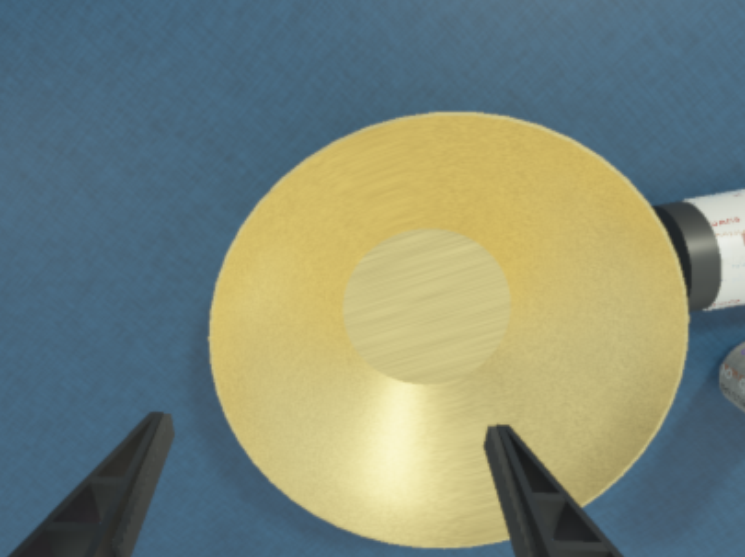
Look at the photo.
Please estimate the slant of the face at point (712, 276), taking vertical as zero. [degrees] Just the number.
85
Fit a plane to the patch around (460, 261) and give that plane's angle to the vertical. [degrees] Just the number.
90
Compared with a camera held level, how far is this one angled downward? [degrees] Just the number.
73
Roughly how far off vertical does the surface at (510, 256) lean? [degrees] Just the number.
48
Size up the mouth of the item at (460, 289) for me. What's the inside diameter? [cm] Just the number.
25.1
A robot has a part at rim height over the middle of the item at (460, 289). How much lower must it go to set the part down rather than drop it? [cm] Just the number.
7.5
